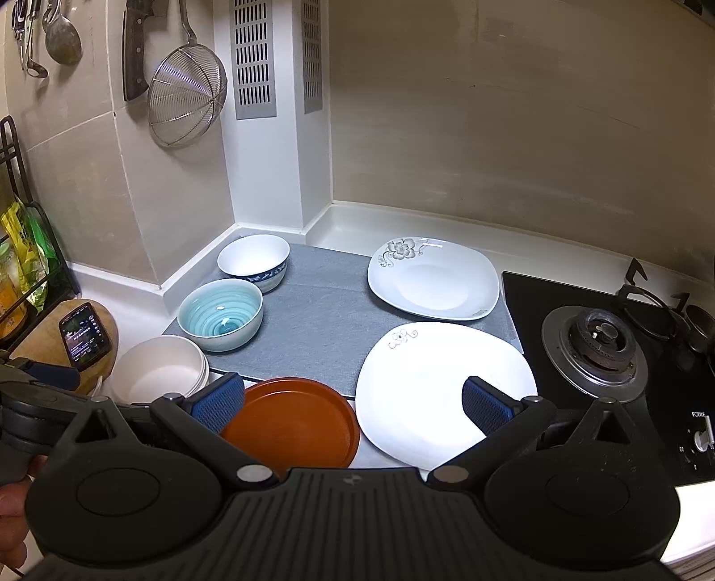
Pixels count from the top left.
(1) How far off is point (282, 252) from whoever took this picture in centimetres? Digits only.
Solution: 53.8
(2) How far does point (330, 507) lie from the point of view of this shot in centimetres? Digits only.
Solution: 4.8
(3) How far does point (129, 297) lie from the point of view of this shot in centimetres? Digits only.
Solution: 48.1
